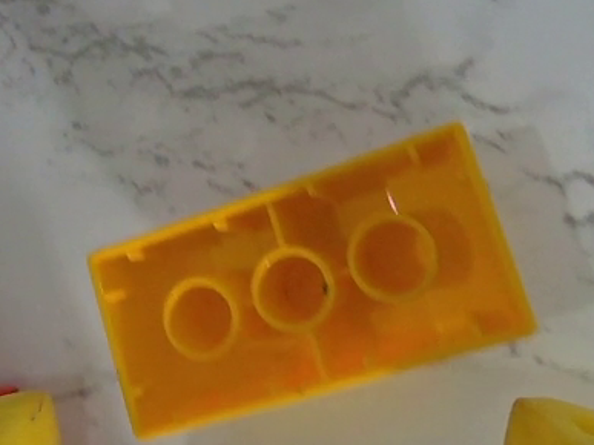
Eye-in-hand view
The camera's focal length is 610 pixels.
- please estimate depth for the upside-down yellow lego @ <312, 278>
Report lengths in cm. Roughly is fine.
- 9 cm.
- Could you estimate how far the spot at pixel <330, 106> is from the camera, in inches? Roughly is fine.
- 4 in.
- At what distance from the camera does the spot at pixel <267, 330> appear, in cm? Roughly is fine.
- 10 cm.
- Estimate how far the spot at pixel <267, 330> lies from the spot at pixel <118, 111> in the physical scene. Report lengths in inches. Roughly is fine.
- 2 in.
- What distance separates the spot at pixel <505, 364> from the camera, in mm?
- 106 mm.
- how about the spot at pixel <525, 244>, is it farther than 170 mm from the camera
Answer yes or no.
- No.
